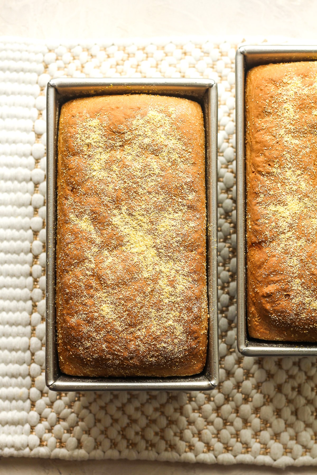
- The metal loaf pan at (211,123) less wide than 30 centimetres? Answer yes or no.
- yes
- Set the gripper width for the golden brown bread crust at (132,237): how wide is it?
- I'd estimate 10.9 centimetres.
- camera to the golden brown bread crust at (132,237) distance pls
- I'd say 47.9 centimetres.
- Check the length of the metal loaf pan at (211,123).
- Maybe 23.5 centimetres.
